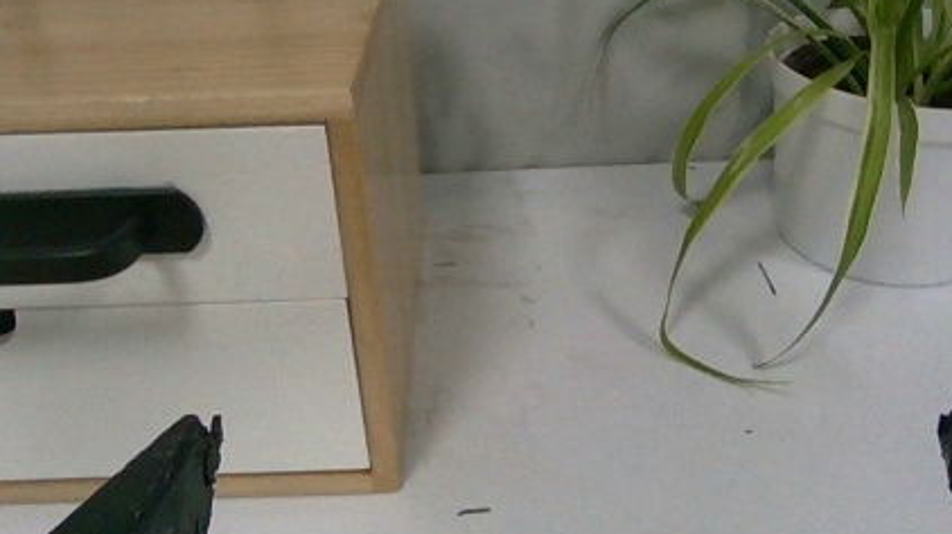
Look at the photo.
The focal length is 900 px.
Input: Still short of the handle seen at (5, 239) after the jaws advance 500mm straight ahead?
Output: no
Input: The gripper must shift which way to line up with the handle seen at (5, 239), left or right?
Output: left
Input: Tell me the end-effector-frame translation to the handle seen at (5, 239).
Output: left: 181mm; down: 103mm; forward: 206mm
